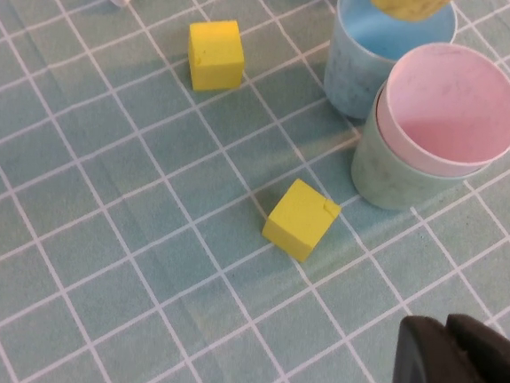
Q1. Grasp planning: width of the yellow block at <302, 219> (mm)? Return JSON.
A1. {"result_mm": 35}

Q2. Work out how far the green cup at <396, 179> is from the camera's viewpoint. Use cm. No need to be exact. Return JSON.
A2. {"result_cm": 33}

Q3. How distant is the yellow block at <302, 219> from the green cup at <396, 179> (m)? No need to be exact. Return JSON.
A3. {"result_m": 0.06}

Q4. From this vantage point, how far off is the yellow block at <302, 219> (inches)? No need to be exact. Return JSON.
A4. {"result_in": 13}

